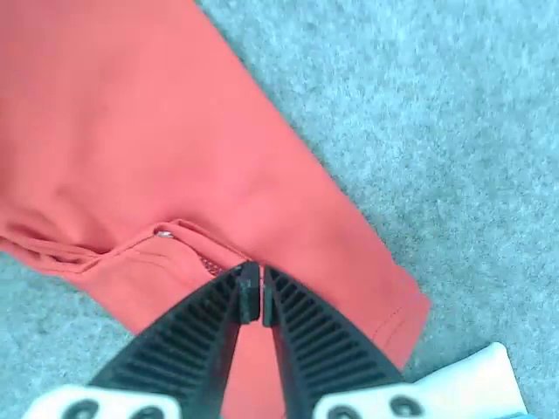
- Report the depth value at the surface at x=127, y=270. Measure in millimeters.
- ~194 mm
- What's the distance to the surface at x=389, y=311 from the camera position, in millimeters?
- ~224 mm
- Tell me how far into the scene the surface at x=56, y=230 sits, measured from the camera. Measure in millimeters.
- ~189 mm
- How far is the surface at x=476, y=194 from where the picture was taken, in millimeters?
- ~239 mm
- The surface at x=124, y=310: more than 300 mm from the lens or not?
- no
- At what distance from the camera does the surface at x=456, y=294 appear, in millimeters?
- ~251 mm
